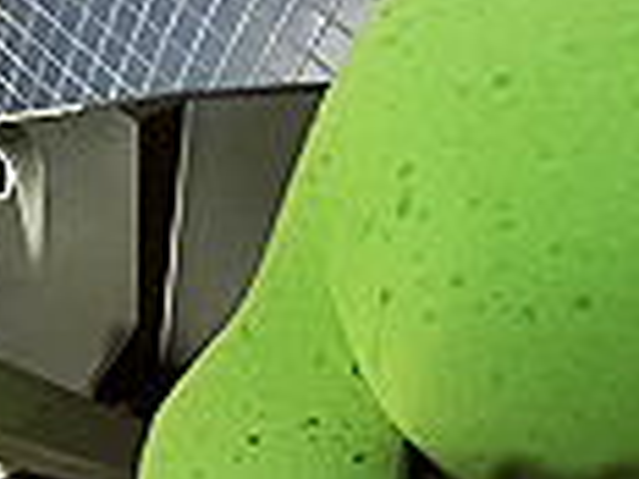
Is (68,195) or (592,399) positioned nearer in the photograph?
(592,399)

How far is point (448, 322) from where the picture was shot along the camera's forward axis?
0.246 feet

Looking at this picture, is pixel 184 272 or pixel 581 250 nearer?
pixel 581 250

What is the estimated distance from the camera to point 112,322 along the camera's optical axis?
0.448 m

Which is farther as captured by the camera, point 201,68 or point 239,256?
point 201,68

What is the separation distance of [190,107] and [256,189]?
0.355 feet

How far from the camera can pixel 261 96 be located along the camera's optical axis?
16.57 inches

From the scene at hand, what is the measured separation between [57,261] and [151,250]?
10.8 cm

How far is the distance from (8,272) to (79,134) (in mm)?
175

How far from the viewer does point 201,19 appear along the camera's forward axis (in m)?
0.679

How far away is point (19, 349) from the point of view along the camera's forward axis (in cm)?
51.8

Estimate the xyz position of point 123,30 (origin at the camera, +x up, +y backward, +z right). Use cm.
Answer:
(32.0, -76.2, -29.7)

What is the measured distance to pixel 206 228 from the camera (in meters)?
0.440

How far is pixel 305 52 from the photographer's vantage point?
617mm

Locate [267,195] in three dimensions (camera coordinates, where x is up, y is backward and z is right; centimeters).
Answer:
(3.7, -41.2, -4.3)

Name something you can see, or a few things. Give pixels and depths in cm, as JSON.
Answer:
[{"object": "sponge", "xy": [575, 211], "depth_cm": 6.1}]

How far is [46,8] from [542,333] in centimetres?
98.5

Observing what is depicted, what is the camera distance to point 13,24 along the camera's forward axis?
87.4cm
